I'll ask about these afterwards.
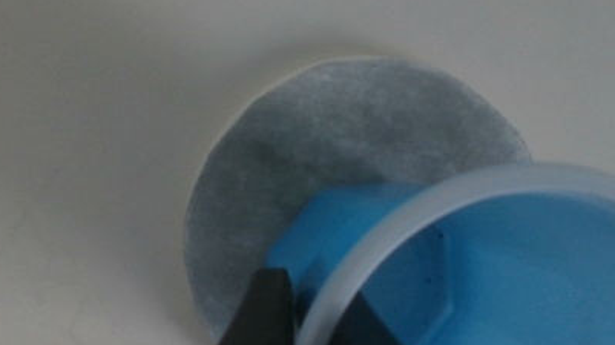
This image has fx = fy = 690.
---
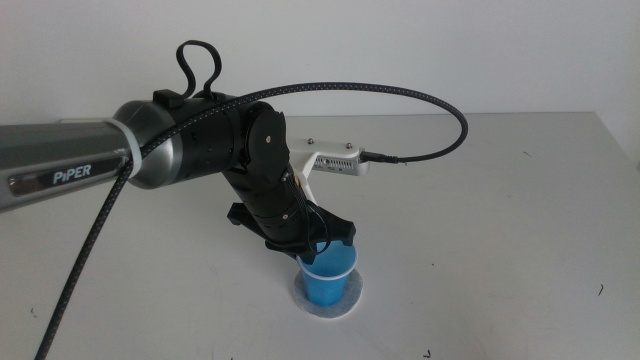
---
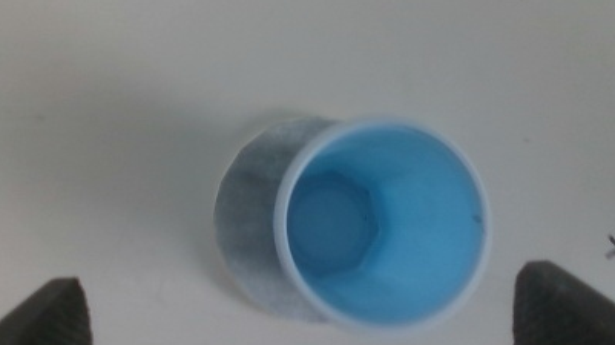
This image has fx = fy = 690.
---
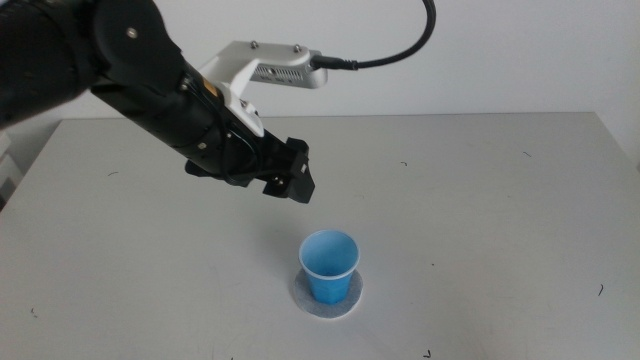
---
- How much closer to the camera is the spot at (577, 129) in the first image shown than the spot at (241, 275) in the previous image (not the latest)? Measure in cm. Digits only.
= 11.0
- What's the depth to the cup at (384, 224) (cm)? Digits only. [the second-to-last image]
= 28.5
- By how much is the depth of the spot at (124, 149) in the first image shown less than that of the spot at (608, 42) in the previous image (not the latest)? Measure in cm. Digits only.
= 18.5
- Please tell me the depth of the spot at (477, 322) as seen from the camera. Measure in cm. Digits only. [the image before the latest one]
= 30.7
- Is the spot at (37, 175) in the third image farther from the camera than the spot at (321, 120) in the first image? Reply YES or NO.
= YES
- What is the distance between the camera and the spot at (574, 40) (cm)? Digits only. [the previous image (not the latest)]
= 33.3
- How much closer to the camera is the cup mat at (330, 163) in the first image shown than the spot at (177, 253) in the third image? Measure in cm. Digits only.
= 12.6
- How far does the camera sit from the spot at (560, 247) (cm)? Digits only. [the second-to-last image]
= 31.9
